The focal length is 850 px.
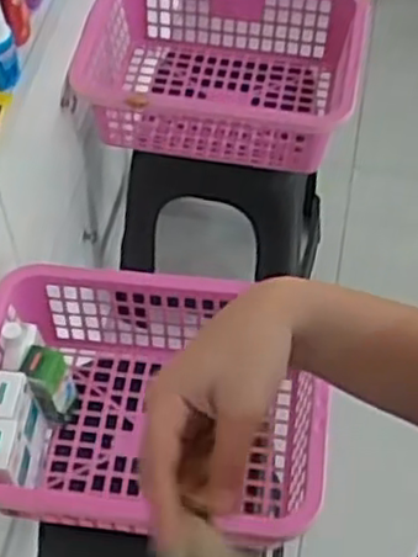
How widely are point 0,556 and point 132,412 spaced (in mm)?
435

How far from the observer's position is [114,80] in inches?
57.21

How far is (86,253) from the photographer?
151.7cm

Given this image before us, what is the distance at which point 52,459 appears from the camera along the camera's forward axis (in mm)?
1042

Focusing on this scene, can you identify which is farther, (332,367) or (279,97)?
(279,97)

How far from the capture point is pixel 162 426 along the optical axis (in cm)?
42.6

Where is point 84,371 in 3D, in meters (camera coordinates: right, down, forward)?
(-0.165, 0.124, 1.116)

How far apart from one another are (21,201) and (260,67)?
65.3 cm

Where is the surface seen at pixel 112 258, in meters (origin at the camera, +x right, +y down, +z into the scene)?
(-0.191, -0.040, 1.679)

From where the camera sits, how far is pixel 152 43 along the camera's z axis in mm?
1490

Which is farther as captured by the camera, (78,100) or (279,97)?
(279,97)

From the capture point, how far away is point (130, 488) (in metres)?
1.021

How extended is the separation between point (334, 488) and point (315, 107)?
76.7cm

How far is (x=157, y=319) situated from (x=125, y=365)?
7.6cm

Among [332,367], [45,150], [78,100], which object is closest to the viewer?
[332,367]

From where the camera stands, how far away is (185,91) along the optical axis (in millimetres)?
1446

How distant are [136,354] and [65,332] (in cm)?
10.0

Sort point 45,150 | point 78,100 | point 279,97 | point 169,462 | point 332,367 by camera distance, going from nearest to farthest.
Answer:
point 169,462, point 332,367, point 78,100, point 279,97, point 45,150

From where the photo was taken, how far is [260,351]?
0.443 metres

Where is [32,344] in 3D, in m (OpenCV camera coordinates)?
(-0.212, 0.079, 1.010)

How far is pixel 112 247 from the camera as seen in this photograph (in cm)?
166.8

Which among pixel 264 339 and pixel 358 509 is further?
pixel 358 509

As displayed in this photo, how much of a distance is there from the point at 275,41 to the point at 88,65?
312mm
